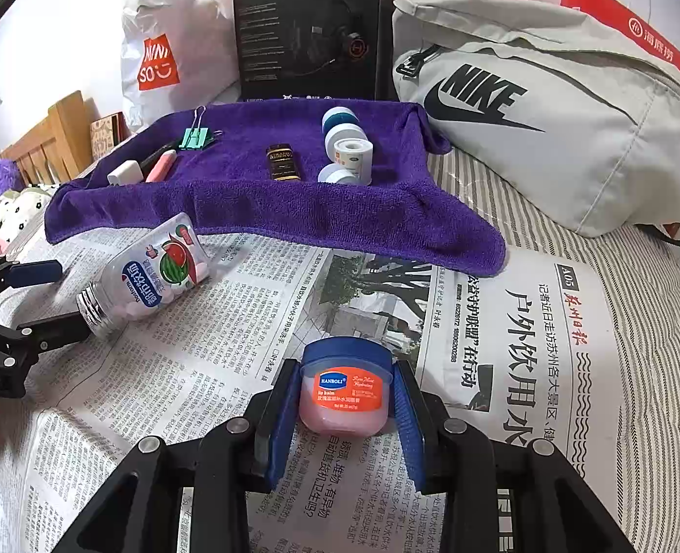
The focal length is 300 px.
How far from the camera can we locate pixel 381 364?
0.347 feet

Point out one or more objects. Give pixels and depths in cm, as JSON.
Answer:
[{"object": "white charger", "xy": [124, 172], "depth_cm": 22.7}, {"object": "grey bag", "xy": [559, 123], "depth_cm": 16.3}, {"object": "dark tube", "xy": [282, 162], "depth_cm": 22.9}, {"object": "green binder clip", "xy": [196, 138], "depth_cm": 28.8}, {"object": "newspaper", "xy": [511, 352], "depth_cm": 12.4}, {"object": "pink stick", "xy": [162, 165], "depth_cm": 24.8}]

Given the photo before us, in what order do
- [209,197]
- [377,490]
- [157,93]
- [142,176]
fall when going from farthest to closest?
[157,93]
[142,176]
[209,197]
[377,490]

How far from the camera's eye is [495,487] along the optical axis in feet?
0.157

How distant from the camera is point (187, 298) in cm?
15.4

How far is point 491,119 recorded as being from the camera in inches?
8.63

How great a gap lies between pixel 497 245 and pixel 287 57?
0.375 m

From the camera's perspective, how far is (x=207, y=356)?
12.9 cm

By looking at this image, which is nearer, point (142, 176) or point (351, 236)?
point (351, 236)

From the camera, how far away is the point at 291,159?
236mm

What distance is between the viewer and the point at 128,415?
0.336 feet

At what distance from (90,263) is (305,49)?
14.06 inches

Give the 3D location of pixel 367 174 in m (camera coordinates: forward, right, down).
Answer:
(0.212, 0.020, -0.075)

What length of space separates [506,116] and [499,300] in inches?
6.81

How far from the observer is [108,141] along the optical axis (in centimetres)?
58.4

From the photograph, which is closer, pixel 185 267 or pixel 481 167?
pixel 185 267

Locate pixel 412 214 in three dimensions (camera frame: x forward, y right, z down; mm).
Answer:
(153, 38, -33)

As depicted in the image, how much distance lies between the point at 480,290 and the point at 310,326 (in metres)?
0.093
